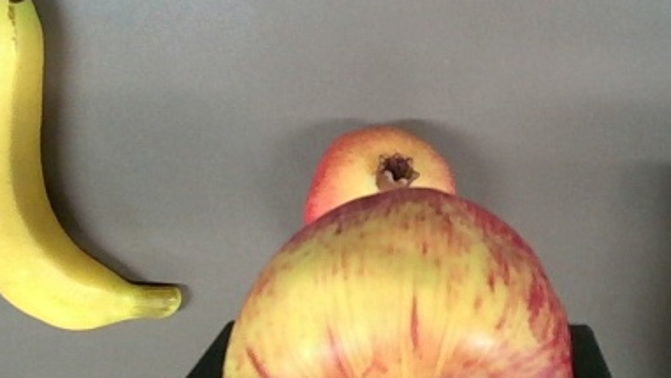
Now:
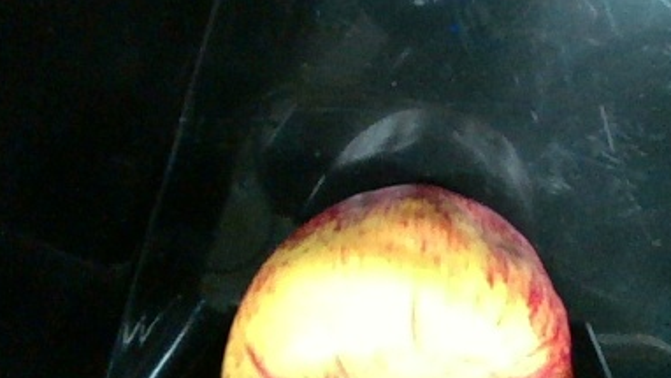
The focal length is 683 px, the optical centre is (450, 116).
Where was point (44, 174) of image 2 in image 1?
hidden
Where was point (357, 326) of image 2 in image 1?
moved
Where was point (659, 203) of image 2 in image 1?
out of view
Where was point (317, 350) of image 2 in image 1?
moved
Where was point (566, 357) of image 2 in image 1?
on the gripper
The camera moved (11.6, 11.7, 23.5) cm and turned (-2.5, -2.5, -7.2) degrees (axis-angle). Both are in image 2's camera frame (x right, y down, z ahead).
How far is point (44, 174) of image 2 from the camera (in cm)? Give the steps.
Same point in image 1: hidden, so can't triangulate
Depth ≈ 17.6 cm
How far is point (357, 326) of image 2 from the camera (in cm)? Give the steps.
Same point in image 1: it moved, so can't triangulate
Depth ≈ 11.2 cm
